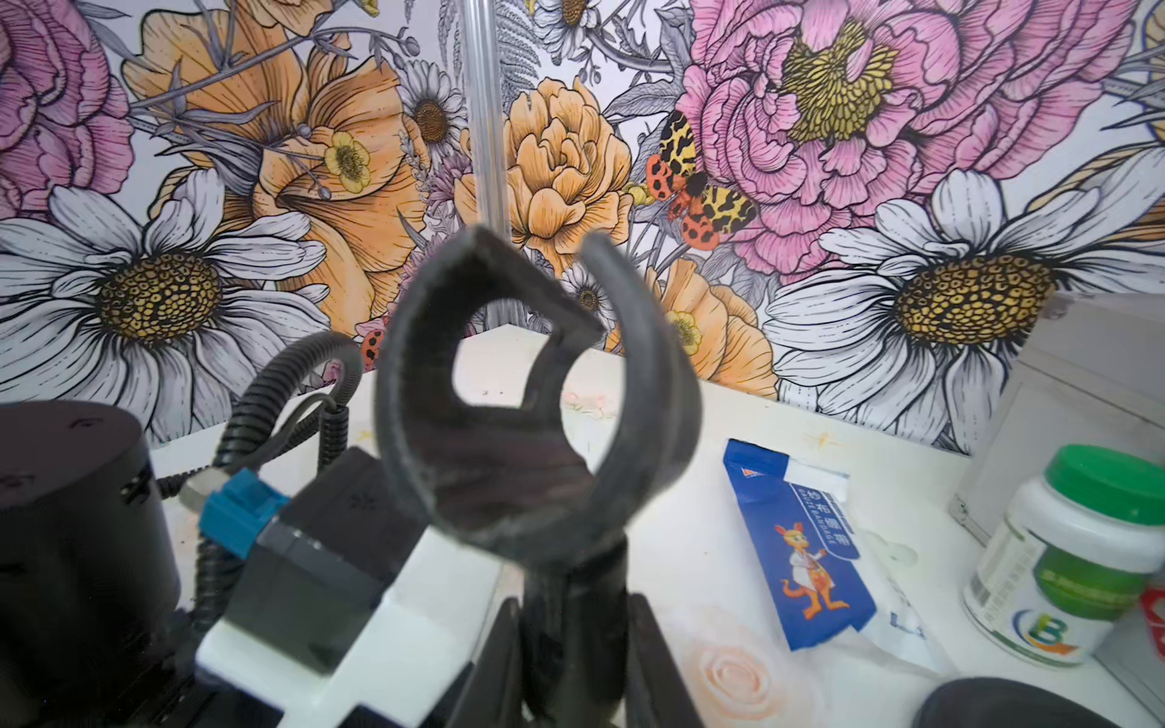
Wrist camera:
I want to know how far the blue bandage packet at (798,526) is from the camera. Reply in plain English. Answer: Around 0.259 m.
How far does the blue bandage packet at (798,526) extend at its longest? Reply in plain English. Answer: That's around 0.128 m.
